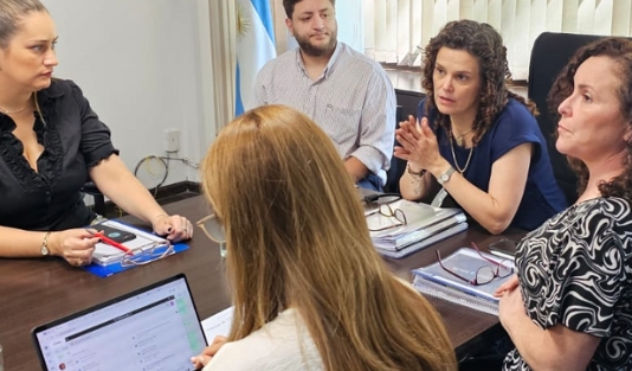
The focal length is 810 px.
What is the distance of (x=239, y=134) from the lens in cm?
105

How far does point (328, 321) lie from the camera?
976 millimetres

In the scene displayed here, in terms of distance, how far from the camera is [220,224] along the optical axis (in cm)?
107

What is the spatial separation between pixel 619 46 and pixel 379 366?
3.05 ft

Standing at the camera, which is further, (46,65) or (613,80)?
(46,65)

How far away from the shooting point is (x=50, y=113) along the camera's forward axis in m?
2.41

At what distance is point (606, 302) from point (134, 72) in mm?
3707

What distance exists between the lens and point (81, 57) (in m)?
4.36

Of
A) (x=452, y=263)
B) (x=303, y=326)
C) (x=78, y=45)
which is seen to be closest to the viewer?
(x=303, y=326)

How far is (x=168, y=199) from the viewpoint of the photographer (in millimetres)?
4844

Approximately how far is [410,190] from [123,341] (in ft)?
4.15

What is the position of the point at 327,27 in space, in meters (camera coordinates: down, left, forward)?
(-0.59, -0.04, 3.06)

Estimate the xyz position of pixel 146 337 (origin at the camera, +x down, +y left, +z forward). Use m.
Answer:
(0.26, 0.29, 1.41)

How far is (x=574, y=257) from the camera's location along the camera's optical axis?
4.54 ft

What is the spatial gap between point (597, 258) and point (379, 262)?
1.67 feet

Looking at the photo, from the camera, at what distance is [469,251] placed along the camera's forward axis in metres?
2.00

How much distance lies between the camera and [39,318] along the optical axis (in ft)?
5.69

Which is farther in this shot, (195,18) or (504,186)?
(195,18)

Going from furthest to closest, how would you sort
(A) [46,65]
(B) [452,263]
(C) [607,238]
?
(A) [46,65] → (B) [452,263] → (C) [607,238]

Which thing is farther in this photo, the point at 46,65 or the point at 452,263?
the point at 46,65

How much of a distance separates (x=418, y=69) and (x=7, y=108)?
2.44 metres

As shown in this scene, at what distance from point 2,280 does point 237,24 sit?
268 centimetres

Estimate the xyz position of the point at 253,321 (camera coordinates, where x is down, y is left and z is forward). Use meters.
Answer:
(0.17, 0.08, 1.05)
